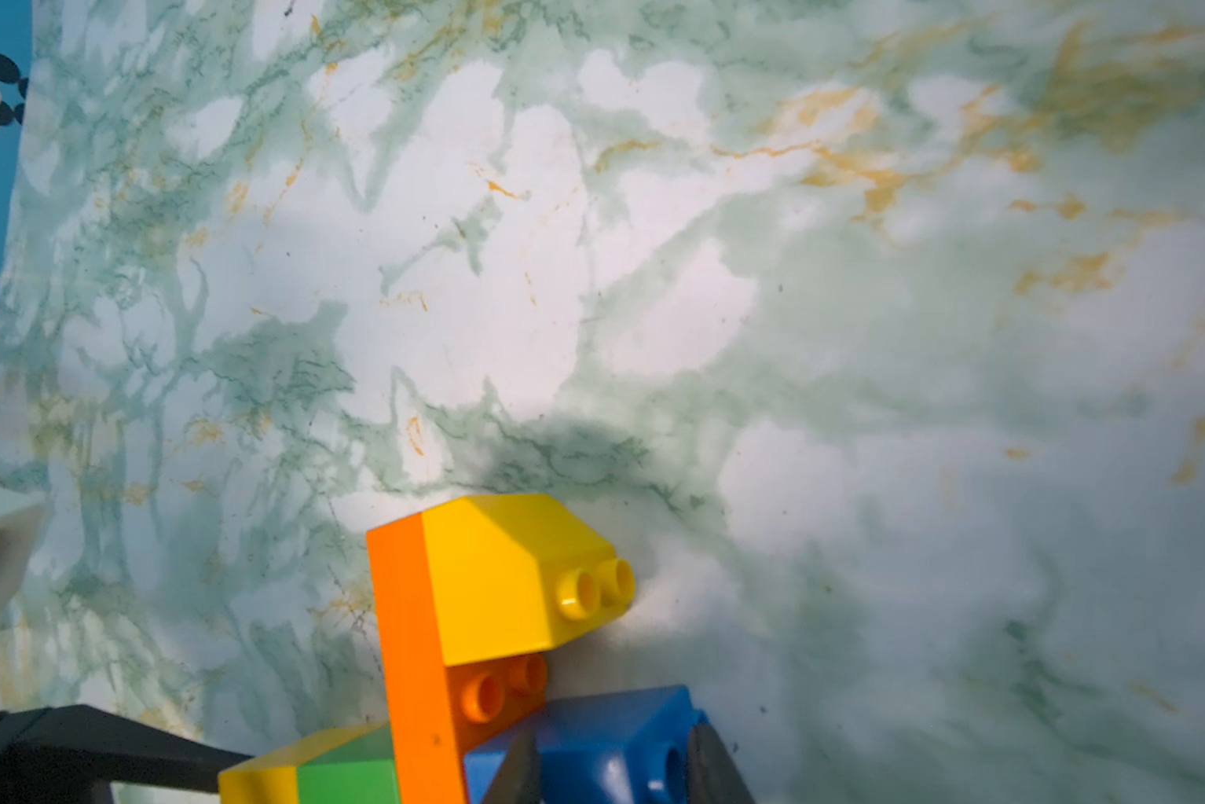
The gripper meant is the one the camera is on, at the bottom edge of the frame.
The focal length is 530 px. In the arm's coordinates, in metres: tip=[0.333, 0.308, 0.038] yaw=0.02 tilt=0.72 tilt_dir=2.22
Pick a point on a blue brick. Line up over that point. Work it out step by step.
Blue brick: at (605, 776)
Spot straight below the gripper: (600, 762)
Error right in the image ~ 0.005 m
Error up in the image ~ 0.002 m
Image right, in the arm's axes = (cos(yaw), sin(yaw)) = (cos(0.02), sin(0.02)) = (1.000, 0.020)
Image up, in the arm's axes = (-sin(yaw), cos(yaw)) = (-0.020, 1.000)
Move = error right * image right + error up * image up = 0.005 * (1.000, 0.020) + 0.002 * (-0.020, 1.000) = (0.005, 0.002) m
New position = tip + move = (0.333, 0.308) + (0.005, 0.002) = (0.338, 0.310) m
Distance to move = sqrt(0.005**2 + 0.002**2) = 0.005 m
Lined up to begin with (within 0.02 m)? 0.005 < 0.02, so yes
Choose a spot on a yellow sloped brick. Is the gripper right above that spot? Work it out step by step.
Yellow sloped brick: at (507, 571)
Spot straight below the gripper: (600, 762)
Error right in the image ~ -0.016 m
Error up in the image ~ 0.031 m
Image right, in the arm's axes = (cos(yaw), sin(yaw)) = (cos(0.02), sin(0.02)) = (1.000, 0.020)
Image up, in the arm's axes = (-sin(yaw), cos(yaw)) = (-0.020, 1.000)
Move = error right * image right + error up * image up = -0.016 * (1.000, 0.020) + 0.031 * (-0.020, 1.000) = (-0.017, 0.031) m
New position = tip + move = (0.333, 0.308) + (-0.017, 0.031) = (0.316, 0.339) m
Distance to move = sqrt((-0.017)**2 + 0.031**2) = 0.035 m
Lined up (within 0.02 m)? 0.035 >= 0.02, so no
